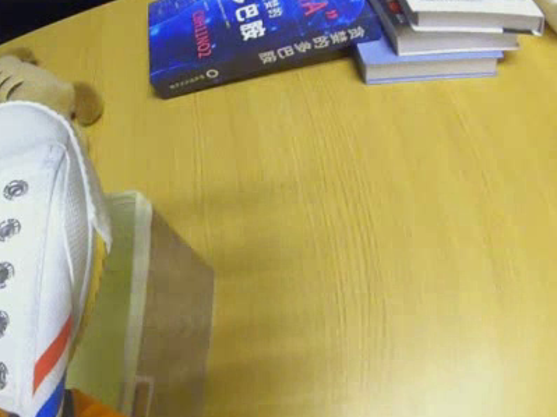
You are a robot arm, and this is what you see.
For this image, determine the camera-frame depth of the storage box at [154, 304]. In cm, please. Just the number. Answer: 25.6
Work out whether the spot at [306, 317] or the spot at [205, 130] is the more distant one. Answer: spot at [205, 130]
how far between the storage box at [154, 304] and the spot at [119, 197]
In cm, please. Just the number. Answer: 8.2
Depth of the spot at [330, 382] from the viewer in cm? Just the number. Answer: 35.8
